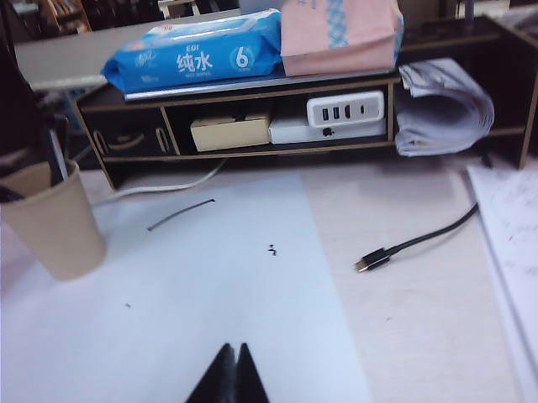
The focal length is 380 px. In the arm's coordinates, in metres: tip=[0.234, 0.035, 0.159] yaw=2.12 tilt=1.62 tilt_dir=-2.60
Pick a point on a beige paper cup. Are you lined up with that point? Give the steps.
Beige paper cup: pixel (53, 220)
Spot straight below the gripper: below the image
Gap right in the image: about -0.195 m
Gap up in the image: about 0.206 m
Image right, in the arm's axes = (cos(yaw), sin(yaw)) = (cos(2.12), sin(2.12)) = (-0.522, 0.853)
Image up, in the arm's axes = (-sin(yaw), cos(yaw)) = (-0.853, -0.522)
Move = gap right * image right + gap up * image up = -0.195 * (-0.522, 0.853) + 0.206 * (-0.853, -0.522) = (-0.074, -0.274) m
Target = tip + move = (0.234, 0.035) + (-0.074, -0.274) = (0.160, -0.239) m
Length of the move = sqrt((-0.074)^2 + (-0.274)^2) = 0.284 m
Lined up (within 0.02 m)? 0.284 >= 0.02, so no
